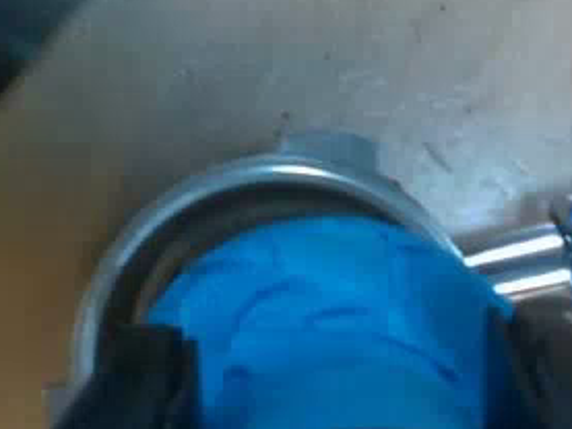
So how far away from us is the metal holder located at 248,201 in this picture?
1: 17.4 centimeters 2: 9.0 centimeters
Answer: 1
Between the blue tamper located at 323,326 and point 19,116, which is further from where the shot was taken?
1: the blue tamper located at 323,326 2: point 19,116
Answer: 2
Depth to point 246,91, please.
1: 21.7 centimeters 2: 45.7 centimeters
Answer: 1
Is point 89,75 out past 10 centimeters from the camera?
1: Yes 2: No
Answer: 1
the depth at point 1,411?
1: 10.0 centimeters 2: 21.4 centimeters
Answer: 2
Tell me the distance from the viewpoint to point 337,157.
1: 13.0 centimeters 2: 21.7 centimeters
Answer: 2
